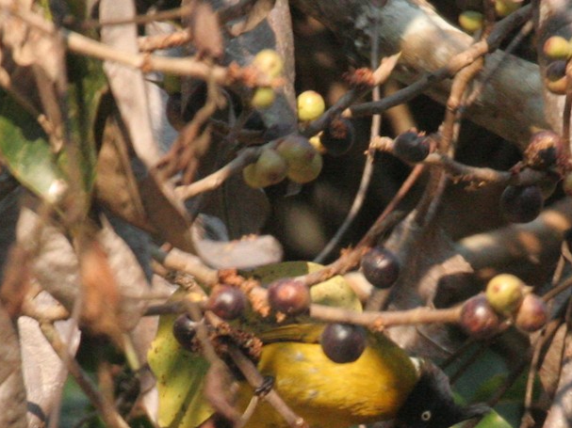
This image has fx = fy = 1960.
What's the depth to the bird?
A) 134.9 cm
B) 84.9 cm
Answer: B) 84.9 cm
